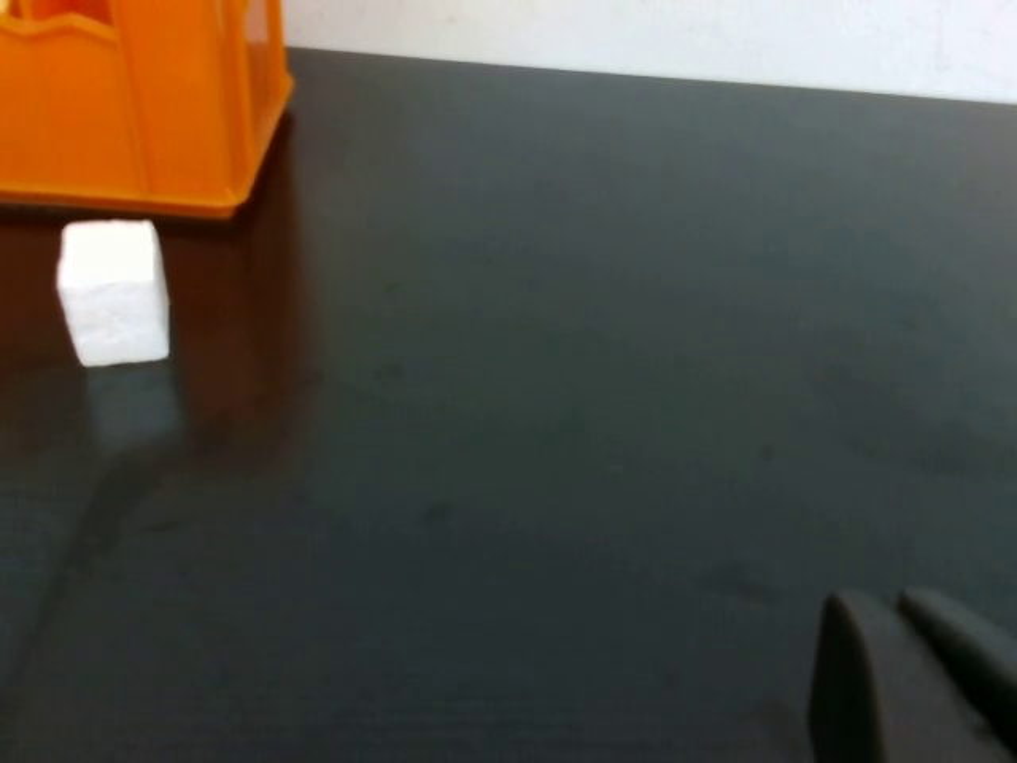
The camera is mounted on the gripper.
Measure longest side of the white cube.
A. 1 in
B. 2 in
B. 2 in
